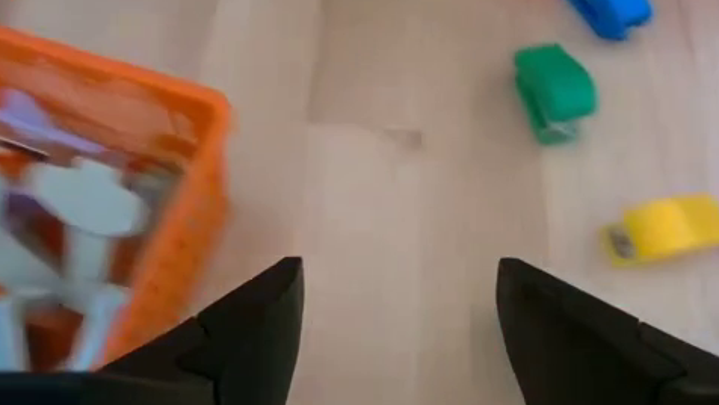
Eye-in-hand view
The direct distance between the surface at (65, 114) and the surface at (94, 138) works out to 12 mm.
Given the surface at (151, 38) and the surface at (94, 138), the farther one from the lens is the surface at (151, 38).
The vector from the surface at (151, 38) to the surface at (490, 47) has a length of 150 mm.
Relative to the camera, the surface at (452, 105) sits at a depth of 203 mm.
